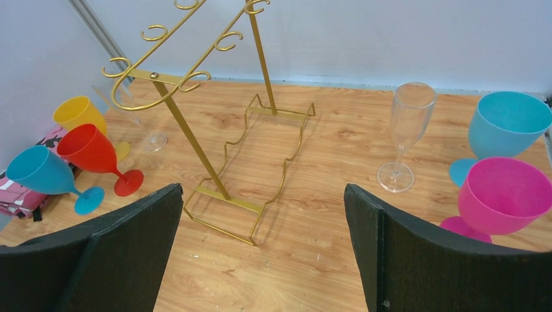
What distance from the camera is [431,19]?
0.56 meters

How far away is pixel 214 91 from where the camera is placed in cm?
81.9

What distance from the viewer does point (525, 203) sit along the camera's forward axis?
34.6 cm

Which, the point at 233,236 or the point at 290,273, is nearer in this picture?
the point at 290,273

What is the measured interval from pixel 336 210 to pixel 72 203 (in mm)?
617

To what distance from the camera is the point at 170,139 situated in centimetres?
73.4

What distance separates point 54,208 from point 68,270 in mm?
773

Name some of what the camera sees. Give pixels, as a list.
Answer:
- blue glass [40, 169]

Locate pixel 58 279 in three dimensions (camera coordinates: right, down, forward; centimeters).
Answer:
(-5.0, 2.9, 6.4)

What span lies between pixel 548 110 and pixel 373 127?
28.9cm

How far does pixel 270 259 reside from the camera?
0.49 m

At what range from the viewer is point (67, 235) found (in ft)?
0.26

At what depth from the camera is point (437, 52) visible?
0.60 meters

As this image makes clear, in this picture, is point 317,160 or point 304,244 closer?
point 304,244

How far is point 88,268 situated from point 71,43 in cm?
96.6

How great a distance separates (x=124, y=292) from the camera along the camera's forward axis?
0.305 feet

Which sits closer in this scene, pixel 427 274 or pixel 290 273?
pixel 427 274

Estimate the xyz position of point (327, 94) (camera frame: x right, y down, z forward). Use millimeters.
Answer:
(137, -153, 713)
